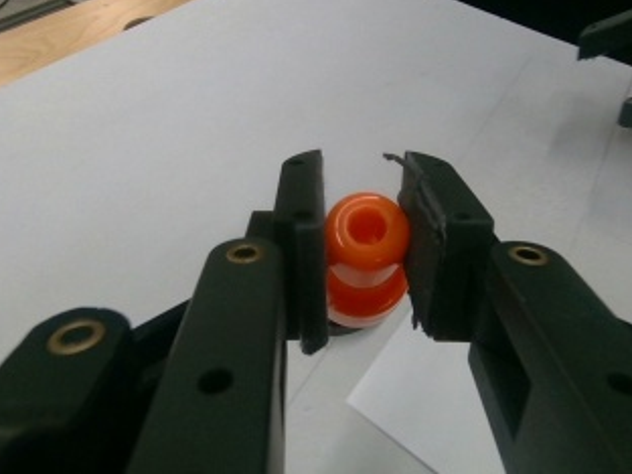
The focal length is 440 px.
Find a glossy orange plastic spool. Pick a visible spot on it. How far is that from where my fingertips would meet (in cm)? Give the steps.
Where the fingertips would meet: pixel (351, 211), depth ≈ 10.8 cm
Glossy orange plastic spool: pixel (365, 221), depth ≈ 10.6 cm
Forward = object depth − fingertip depth = 10.6 − 10.8 = -0.2 cm
Right of the fingertips ≈ 0.3 cm
Down from the fingertips ≈ 0.2 cm
Total distance = √(forward² + right² + down²) = √((-0.2)² + 0.3² + 0.2²) = 0.4 cm
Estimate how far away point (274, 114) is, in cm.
32.6
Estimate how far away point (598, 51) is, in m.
0.310
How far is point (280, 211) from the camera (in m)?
0.086
